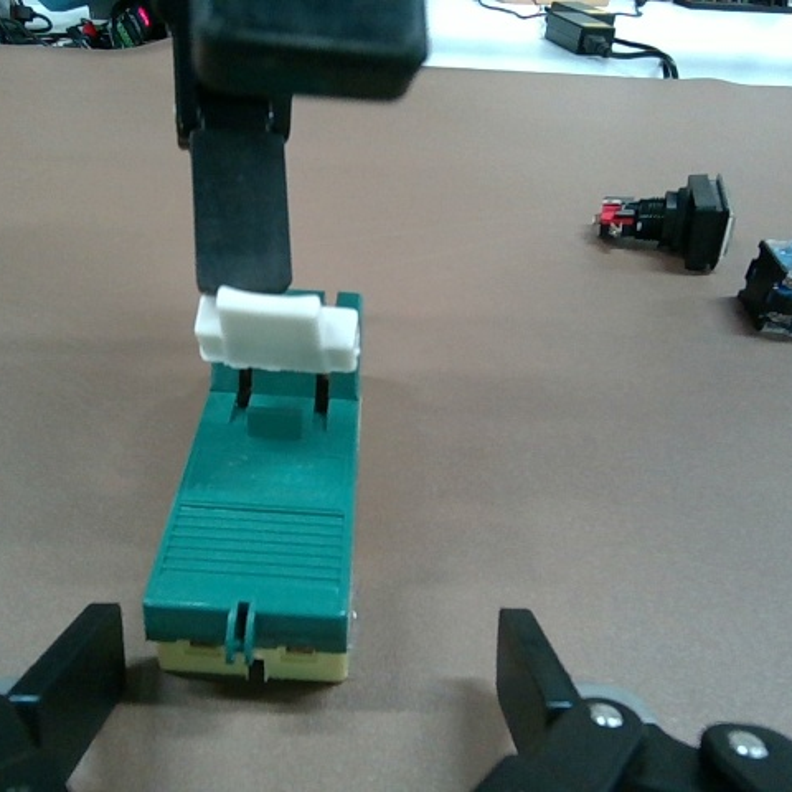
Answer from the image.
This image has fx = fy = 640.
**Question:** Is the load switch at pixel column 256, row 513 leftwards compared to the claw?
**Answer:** Yes.

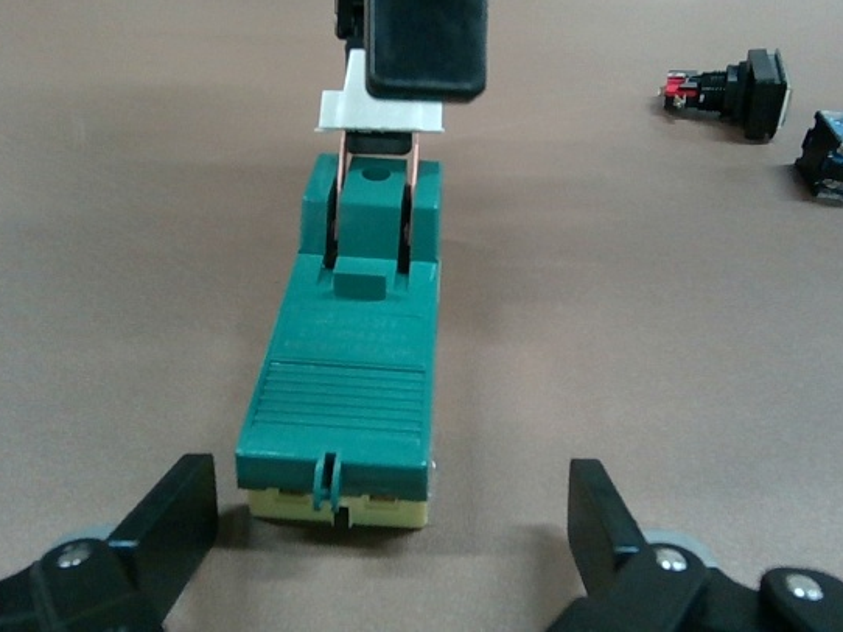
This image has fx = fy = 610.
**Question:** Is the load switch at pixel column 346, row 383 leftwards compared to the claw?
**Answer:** Yes.

